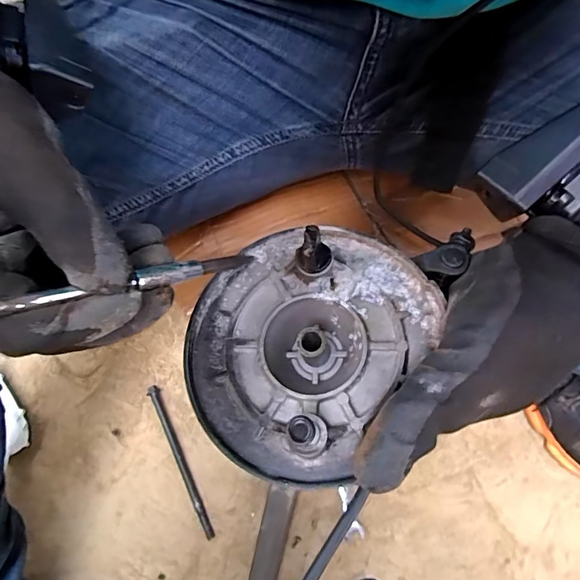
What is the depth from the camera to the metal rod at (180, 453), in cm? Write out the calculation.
Edges: (151, 386), (213, 539)
Real size parallel to the image plane ≈ 20.0 cm
Apparent size = √((213 − 151)² + (539 − 386)²) = 165 px
Focal length ≈ 440 px
Depth = focal length × real size / apparent size = 440 × 20.0 / 165 = 53.3 cm
